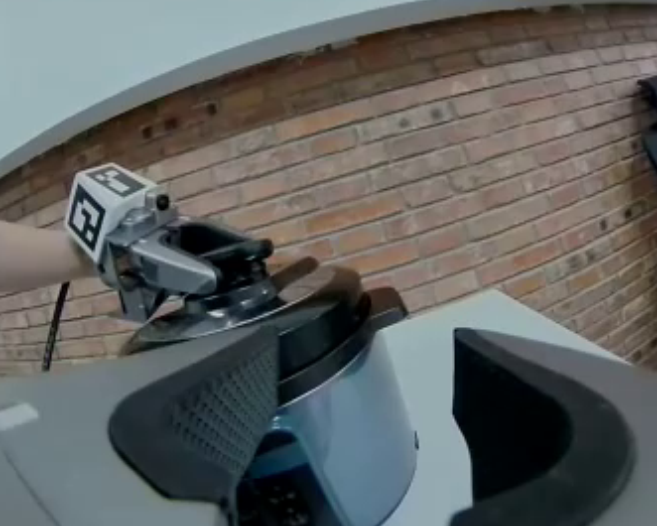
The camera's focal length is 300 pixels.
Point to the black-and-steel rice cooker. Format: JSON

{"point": [318, 449]}

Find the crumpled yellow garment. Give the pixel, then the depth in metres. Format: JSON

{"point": null, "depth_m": null}

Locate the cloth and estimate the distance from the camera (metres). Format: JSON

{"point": null, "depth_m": null}

